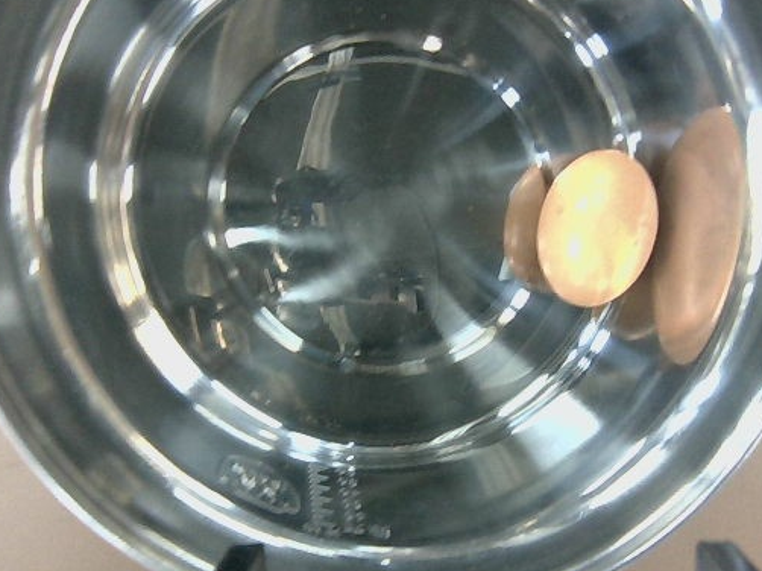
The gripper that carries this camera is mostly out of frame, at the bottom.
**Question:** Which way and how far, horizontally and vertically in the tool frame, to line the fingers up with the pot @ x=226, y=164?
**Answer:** Move the gripper 8.7 cm left and 10.0 cm up.

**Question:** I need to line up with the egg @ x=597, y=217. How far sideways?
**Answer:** Approximately 4.8 cm right.

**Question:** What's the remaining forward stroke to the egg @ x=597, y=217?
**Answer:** 8.8 cm.

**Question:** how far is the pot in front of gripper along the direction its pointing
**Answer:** Approx. 11.9 cm.

